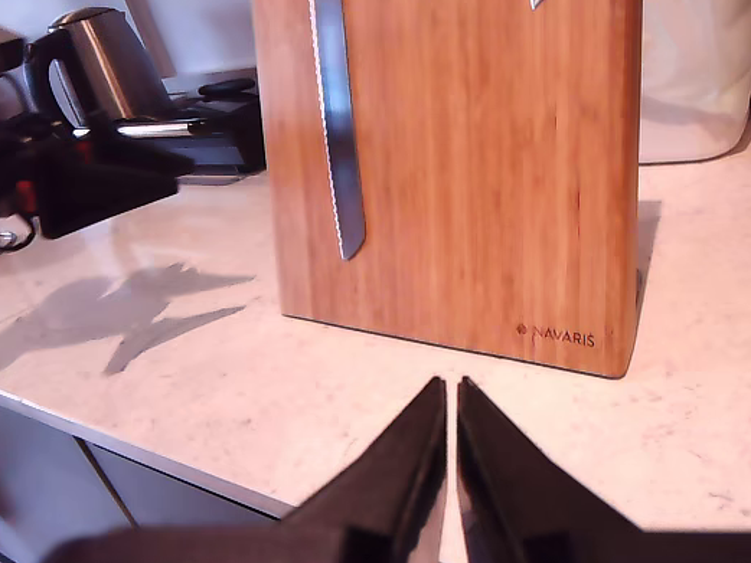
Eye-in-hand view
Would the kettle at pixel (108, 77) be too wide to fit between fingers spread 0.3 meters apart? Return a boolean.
False
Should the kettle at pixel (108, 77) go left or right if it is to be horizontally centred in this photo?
Right
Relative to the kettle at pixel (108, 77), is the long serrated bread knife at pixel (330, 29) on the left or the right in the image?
Right
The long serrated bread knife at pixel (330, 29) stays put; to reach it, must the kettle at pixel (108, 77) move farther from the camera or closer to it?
Closer
